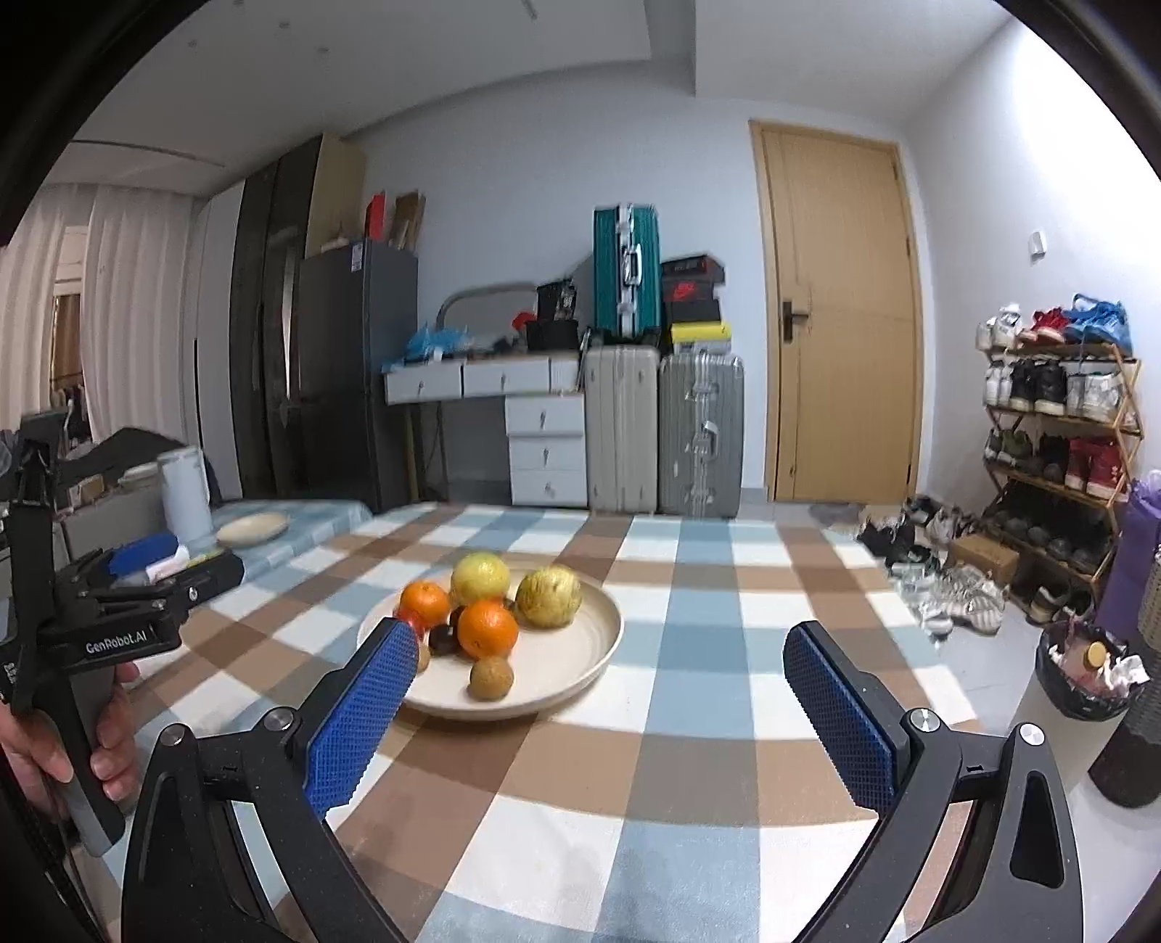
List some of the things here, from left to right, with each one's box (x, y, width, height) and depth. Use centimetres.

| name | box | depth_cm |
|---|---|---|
| white plate | [216, 512, 74, 37] | 78.9 |
| black refrigerator | [288, 240, 129, 273] | 182.9 |
| white plate | [358, 575, 265, 146] | 29.7 |
| orange fruit | [399, 580, 53, 48] | 33.2 |
| orange fruit | [457, 599, 62, 60] | 28.7 |
| small brown fruit | [468, 656, 46, 45] | 25.1 |
| silver suitcase | [583, 346, 77, 167] | 179.8 |
| teal suitcase | [594, 204, 67, 135] | 169.0 |
| silver suitcase | [659, 353, 85, 165] | 175.1 |
| cardboard box | [663, 298, 58, 28] | 182.4 |
| wooden door | [755, 125, 164, 378] | 205.2 |

